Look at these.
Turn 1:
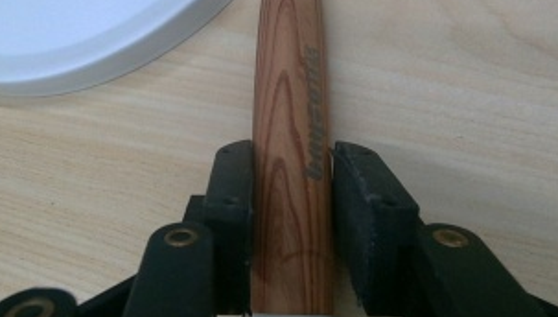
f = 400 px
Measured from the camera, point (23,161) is 6 inches away.
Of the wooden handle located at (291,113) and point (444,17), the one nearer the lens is the wooden handle located at (291,113).
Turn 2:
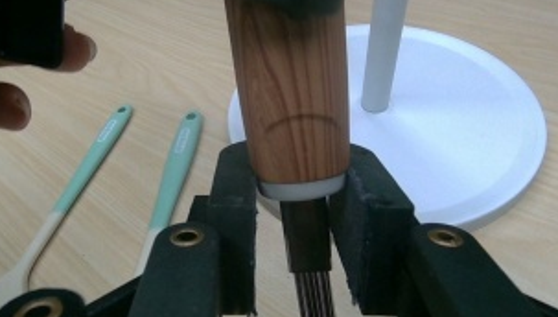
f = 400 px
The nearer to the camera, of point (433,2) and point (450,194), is point (450,194).
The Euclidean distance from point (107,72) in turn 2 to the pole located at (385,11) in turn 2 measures 10 inches.
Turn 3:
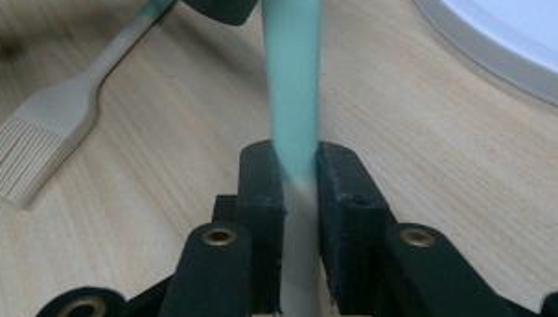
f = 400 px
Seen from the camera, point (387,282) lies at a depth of 3 inches.
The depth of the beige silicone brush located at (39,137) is 6 inches.
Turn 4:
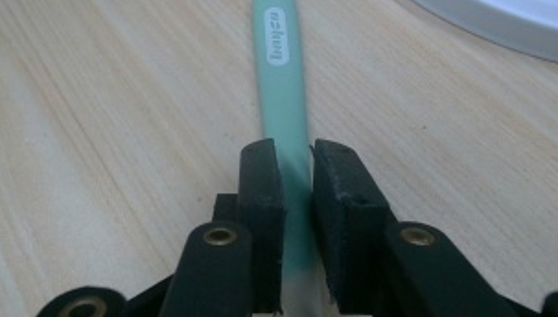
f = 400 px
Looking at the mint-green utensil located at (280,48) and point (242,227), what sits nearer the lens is point (242,227).
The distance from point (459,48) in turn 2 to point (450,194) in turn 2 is 6 inches.
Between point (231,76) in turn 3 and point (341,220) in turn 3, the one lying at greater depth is point (231,76) in turn 3.
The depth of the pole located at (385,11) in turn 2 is 9 inches.
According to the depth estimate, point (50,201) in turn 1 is 5 inches from the camera.
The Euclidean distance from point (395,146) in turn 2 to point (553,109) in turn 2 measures 5 inches.
